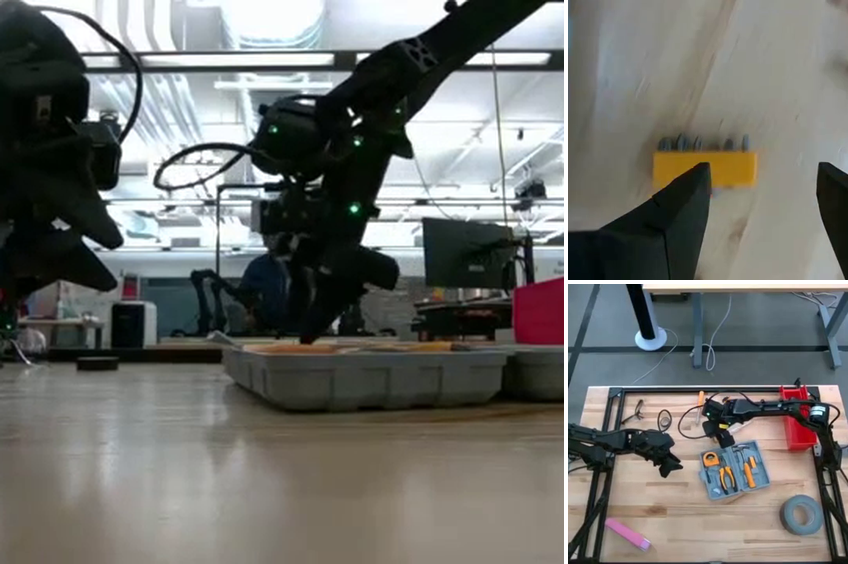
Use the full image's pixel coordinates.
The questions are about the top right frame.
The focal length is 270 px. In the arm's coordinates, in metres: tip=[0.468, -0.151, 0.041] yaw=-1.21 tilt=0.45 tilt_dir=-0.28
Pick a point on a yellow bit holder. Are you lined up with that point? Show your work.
Yellow bit holder: at (732, 169)
Going straight down, the gripper lands at: (755, 168)
Error right in the picture ≈ -0.010 m
Error up in the picture ≈ 0.001 m
Picture right, in the arm's axes = (cos(yaw), sin(yaw)) = (cos(-1.21), sin(-1.21)) = (0.353, -0.936)
Picture up, in the arm's axes = (-sin(yaw), cos(yaw)) = (0.936, 0.353)
Move = error right × picture right + error up × picture up = -0.010 × (0.353, -0.936) + 0.001 × (0.936, 0.353) = (-0.003, 0.010) m
New position = tip + move = (0.468, -0.151) + (-0.003, 0.010) = (0.465, -0.141) m
Distance to move = √((-0.003)² + 0.010²) = 0.010 m
Lined up (within 0.02 m)? 0.010 < 0.02, so yes
